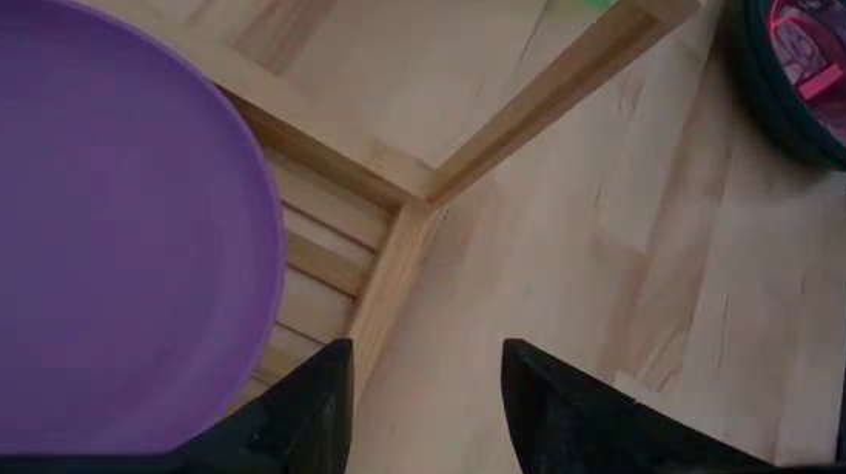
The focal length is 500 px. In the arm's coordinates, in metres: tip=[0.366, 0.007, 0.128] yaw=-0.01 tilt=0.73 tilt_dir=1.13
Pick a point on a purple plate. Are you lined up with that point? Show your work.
Purple plate: pixel (63, 230)
Where the gripper would land if it went straight down: (308, 404)
Error right in the image ≈ -0.106 m
Error up in the image ≈ 0.063 m
Image right, in the arm's axes = (cos(yaw), sin(yaw)) = (cos(-0.01), sin(-0.01)) = (1.000, -0.010)
Image up, in the arm's axes = (-sin(yaw), cos(yaw)) = (0.010, 1.000)
Move = error right × image right + error up × image up = -0.106 × (1.000, -0.010) + 0.063 × (0.010, 1.000) = (-0.105, 0.064) m
Goal = tip + move = (0.366, 0.007) + (-0.105, 0.064) = (0.261, 0.071) m
Length of the move = √((-0.105)² + 0.064²) = 0.123 m
Lined up (within 0.02 m)? 0.123 ≥ 0.02, so no
